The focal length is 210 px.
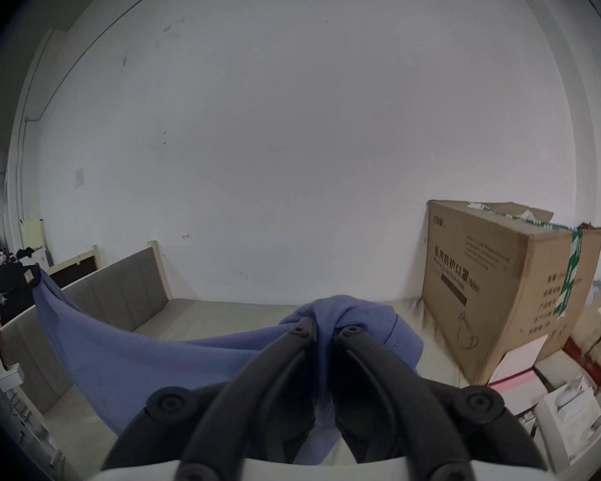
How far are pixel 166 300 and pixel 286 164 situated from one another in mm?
1109

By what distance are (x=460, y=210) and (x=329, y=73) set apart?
0.795 meters

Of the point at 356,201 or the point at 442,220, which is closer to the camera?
the point at 442,220

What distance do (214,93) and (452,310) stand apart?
1.437 meters

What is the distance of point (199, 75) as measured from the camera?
827mm

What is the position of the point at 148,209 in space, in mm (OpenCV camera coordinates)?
(-951, -177, 1092)

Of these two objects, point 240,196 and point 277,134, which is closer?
point 277,134

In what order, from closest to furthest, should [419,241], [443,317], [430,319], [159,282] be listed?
[443,317] < [430,319] < [419,241] < [159,282]

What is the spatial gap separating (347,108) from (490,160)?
76.3 cm

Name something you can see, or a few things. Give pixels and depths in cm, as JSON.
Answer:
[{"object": "large cardboard box", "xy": [506, 277], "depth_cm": 33.5}]

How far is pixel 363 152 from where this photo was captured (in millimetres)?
827

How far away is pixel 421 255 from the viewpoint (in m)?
0.910

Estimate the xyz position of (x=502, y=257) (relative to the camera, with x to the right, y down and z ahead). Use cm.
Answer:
(49.3, 4.9, 35.6)

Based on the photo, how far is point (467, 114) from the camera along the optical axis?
0.662 metres

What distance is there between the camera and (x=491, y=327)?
377mm

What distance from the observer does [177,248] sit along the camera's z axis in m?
1.120

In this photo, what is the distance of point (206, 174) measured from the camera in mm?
972

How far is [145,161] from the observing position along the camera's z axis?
39.84 inches
